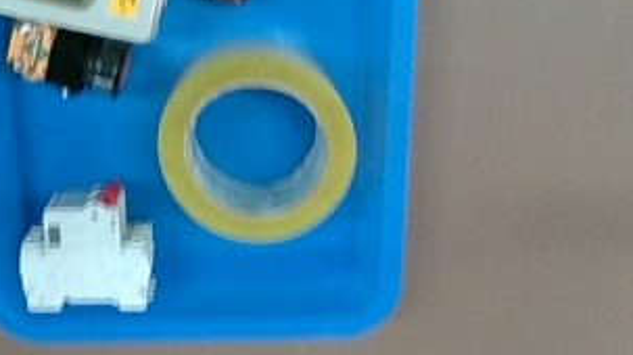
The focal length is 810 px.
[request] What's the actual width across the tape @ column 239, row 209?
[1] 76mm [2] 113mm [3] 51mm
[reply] [2]
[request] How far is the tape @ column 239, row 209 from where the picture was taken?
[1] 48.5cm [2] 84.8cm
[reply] [1]
